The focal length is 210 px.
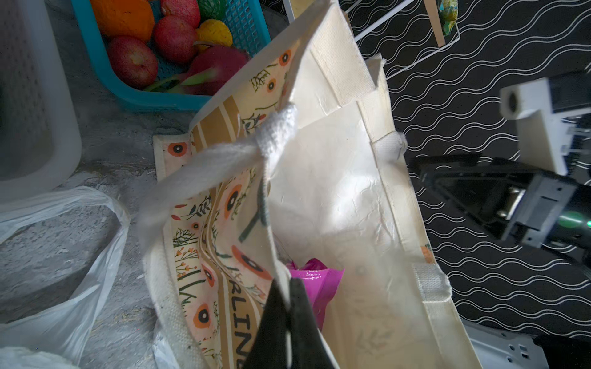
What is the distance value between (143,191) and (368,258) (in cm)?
30.8

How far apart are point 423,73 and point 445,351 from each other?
56.5 centimetres

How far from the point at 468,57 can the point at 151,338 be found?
2.523ft

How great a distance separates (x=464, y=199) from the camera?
0.660 ft

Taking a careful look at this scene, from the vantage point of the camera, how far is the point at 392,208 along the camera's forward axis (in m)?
0.267

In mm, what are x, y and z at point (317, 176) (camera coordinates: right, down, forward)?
(35, 4, 268)

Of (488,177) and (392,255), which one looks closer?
(488,177)

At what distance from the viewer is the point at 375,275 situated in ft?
0.869

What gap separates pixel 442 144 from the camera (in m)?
0.546

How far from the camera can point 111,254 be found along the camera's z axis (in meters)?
0.225

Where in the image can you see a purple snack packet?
(317, 278)

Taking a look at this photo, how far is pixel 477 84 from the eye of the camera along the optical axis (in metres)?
0.484

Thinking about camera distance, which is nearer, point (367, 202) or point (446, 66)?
point (367, 202)

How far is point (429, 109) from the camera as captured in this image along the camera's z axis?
0.550m

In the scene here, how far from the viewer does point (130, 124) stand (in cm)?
27.8

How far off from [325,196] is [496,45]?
0.532m

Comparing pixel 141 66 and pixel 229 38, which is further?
pixel 229 38

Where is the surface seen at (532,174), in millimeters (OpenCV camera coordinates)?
(200, 2, 170)
